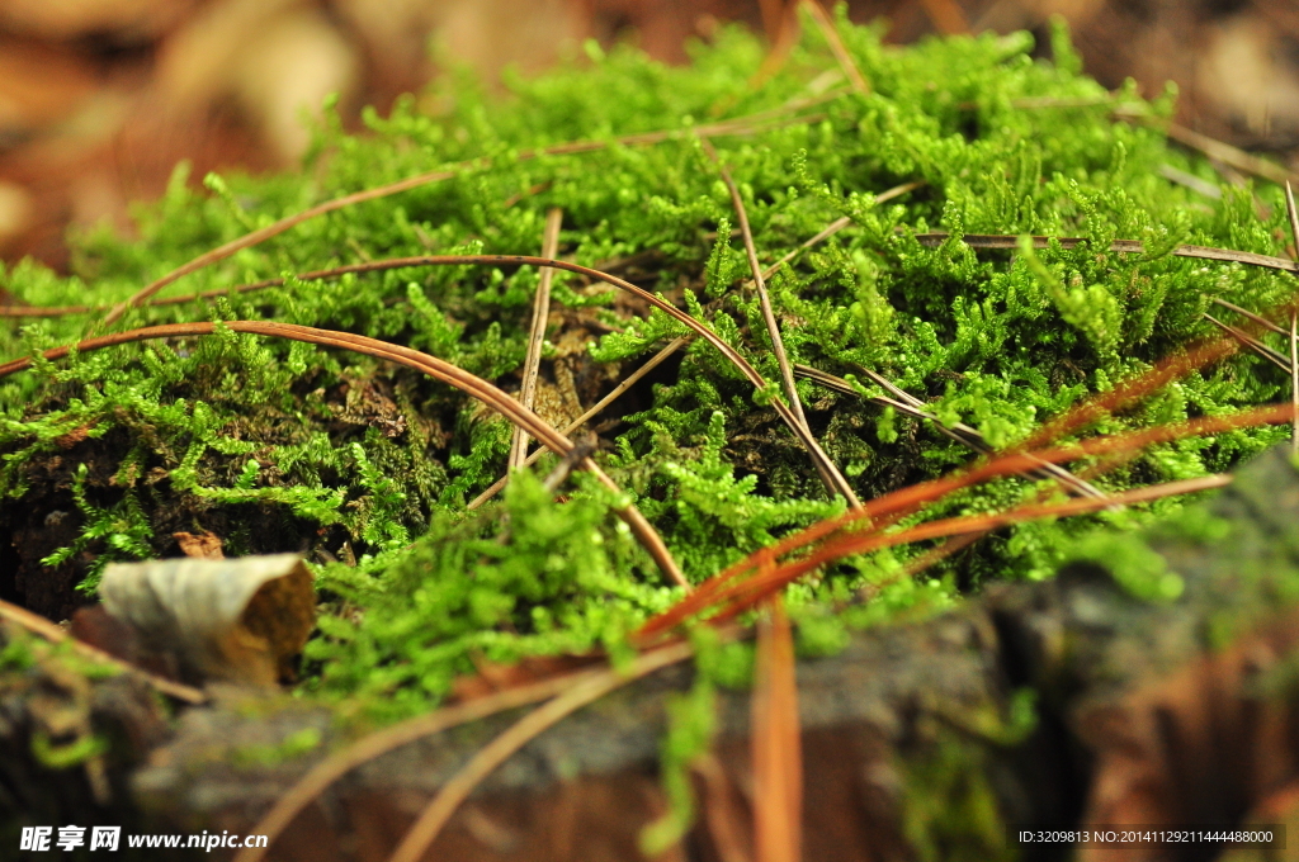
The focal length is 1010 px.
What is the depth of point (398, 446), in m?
0.136
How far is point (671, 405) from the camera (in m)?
0.136
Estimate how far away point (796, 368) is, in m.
0.132
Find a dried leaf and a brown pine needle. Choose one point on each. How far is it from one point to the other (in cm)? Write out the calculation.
Dried leaf: at (218, 611), depth ≈ 10.4 cm
Brown pine needle: at (437, 176), depth ≈ 16.3 cm
Difference in the image plane ≈ 6.0 cm
Depth difference = 16.3 - 10.4 = 5.9 cm
Distance = √(difference in the image plane² + depth difference²) = √(6.0² + 5.9²) = 8.4 cm
